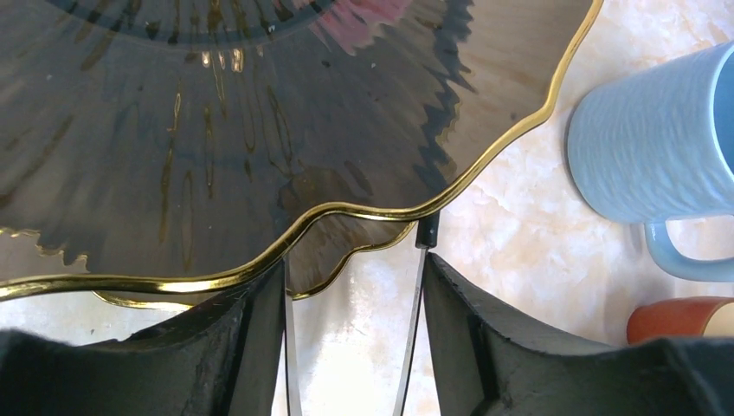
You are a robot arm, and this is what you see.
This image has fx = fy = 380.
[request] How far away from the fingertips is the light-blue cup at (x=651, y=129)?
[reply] 18.3 cm
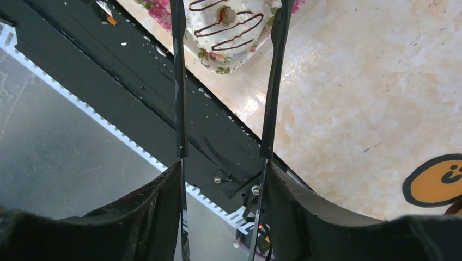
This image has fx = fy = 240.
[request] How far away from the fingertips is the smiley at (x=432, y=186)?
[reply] 30.5 cm
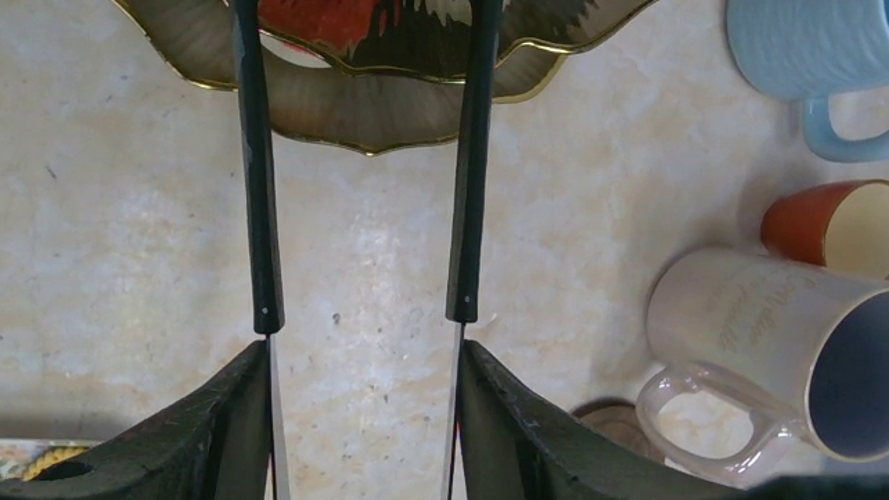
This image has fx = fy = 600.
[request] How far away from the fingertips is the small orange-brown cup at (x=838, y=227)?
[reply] 31.8 cm
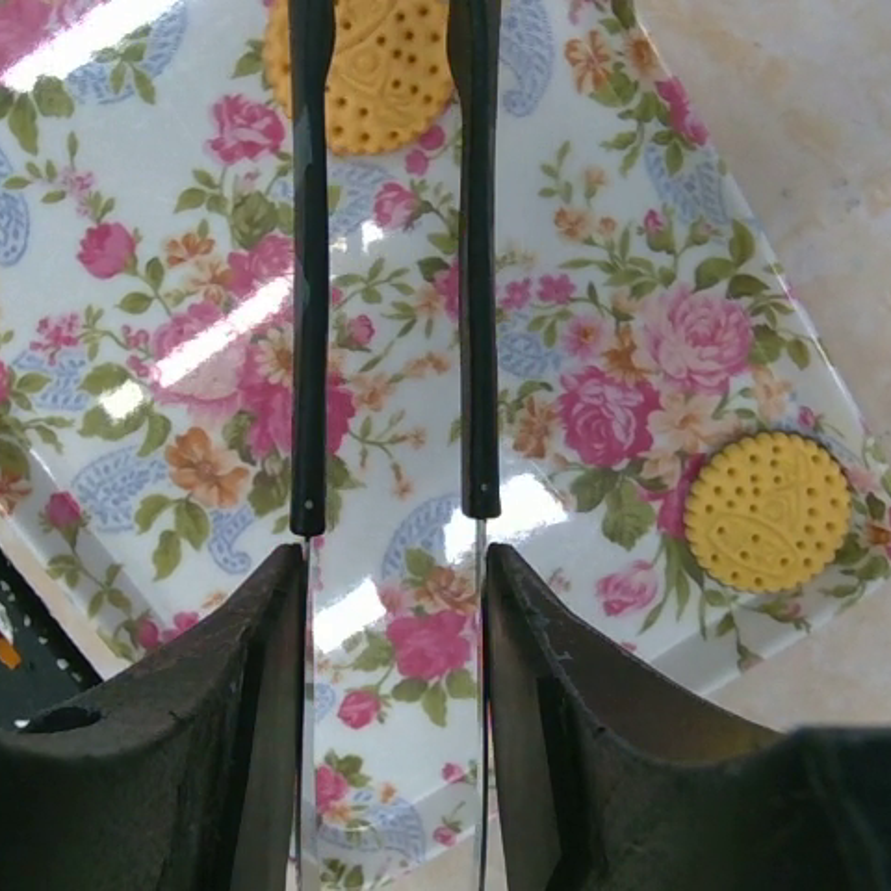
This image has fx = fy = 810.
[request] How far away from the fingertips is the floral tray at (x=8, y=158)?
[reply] 15.9 cm
